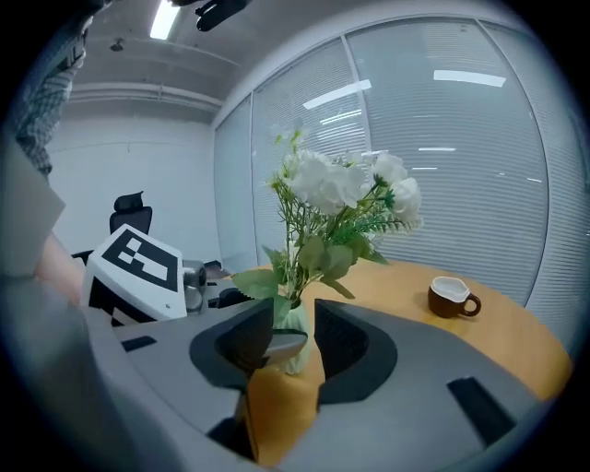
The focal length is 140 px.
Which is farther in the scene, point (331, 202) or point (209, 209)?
point (209, 209)

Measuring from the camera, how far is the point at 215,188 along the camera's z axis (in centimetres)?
190.6

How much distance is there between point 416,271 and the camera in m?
0.427

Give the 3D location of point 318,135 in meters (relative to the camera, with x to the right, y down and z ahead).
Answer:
(0.148, -0.632, 0.790)

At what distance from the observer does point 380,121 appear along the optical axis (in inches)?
21.60

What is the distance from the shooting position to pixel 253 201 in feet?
4.311

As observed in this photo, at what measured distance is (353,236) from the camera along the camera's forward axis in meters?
0.124

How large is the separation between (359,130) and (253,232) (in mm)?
1233

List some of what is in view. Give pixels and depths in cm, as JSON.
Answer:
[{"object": "vase", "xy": [297, 325], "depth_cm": 13.3}, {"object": "flowers", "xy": [341, 189], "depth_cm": 10.9}]

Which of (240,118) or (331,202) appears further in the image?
(240,118)

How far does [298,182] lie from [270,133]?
1245 mm

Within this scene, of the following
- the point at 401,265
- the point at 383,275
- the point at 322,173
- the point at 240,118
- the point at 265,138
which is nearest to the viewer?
the point at 322,173

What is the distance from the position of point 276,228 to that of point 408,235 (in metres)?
0.939

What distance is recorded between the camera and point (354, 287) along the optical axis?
1.251 feet

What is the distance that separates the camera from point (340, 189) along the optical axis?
0.109m

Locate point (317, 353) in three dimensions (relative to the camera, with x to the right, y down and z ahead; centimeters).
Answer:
(3.5, 19.1, 17.9)

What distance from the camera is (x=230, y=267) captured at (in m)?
1.982

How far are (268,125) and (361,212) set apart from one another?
1.338 metres
